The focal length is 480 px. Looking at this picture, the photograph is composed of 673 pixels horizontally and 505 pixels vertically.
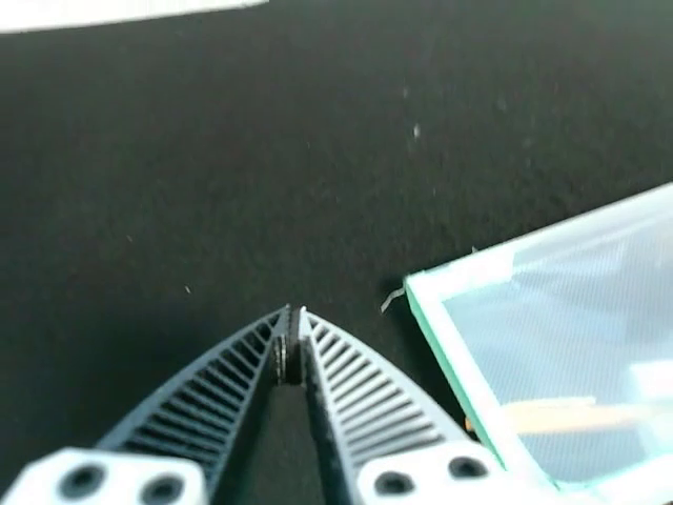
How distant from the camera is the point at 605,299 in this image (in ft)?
0.792

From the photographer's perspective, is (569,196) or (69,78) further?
(69,78)

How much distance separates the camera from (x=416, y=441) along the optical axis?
0.273 ft

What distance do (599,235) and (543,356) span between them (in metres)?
0.078

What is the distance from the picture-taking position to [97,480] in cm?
7.1

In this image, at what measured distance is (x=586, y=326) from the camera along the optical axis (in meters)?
0.235

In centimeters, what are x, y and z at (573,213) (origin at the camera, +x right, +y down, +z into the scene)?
(14.0, -1.9, 27.2)

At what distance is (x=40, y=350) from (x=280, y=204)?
158 mm

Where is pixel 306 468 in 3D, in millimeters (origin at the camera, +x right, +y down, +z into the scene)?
(-9, 101, 219)

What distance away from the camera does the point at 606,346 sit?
22.9cm

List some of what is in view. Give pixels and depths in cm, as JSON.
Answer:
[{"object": "pouch", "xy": [556, 326], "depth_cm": 23.7}, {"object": "tan stick", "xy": [567, 416], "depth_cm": 21.6}]

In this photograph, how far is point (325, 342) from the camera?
0.111 metres

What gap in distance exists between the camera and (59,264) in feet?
0.966

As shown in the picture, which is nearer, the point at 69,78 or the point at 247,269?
the point at 247,269

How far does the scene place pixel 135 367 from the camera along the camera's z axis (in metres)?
0.254

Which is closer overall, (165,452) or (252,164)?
(165,452)

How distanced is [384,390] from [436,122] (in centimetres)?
25.5

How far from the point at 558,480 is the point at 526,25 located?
303 millimetres
